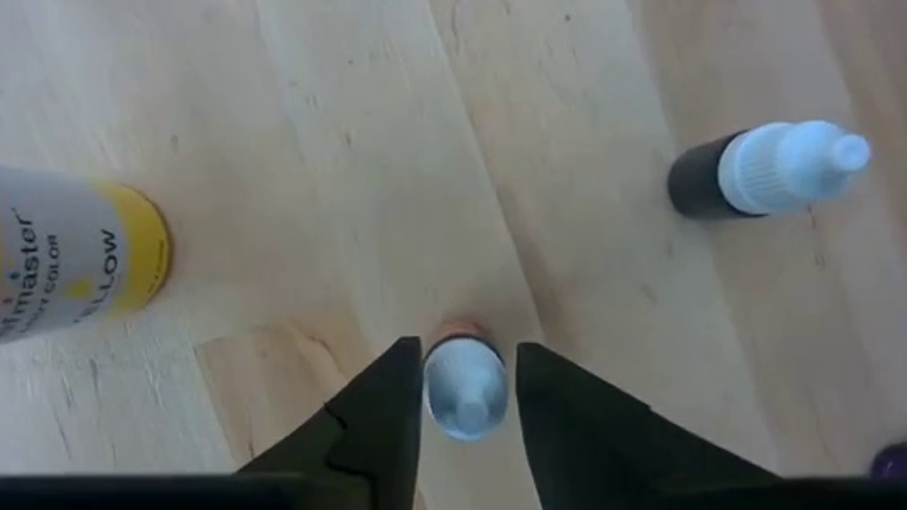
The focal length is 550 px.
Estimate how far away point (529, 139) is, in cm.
13.7
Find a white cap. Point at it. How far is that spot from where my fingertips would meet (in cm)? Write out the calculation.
Where the fingertips would meet: at (470, 363), depth ≈ 11.0 cm
White cap: at (789, 162), depth ≈ 9.6 cm
Ahead = object depth - fingertip depth = 9.6 - 11.0 = -1.4 cm
Right of the fingertips ≈ 5.5 cm
Down from the fingertips ≈ -3.8 cm
Straight-line distance = sqrt(ahead^2 + right^2 + down^2) = sqrt((-1.4)^2 + 5.5^2 + (-3.8)^2) = 6.8 cm
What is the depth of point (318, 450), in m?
0.063
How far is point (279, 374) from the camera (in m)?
0.142
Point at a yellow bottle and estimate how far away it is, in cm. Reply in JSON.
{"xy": [22, 252], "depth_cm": 8.8}
